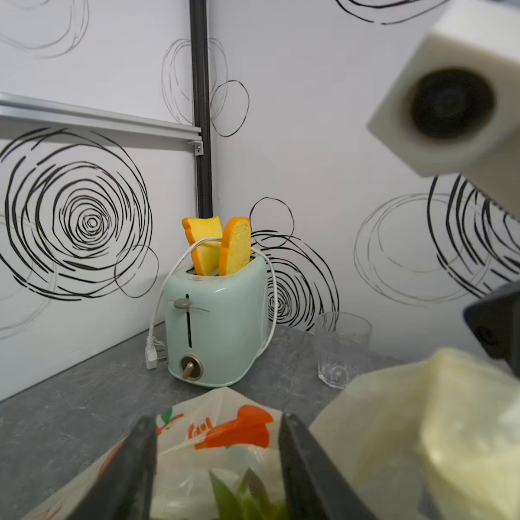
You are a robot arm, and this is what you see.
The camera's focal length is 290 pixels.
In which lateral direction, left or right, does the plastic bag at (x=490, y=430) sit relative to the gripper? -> That's right.
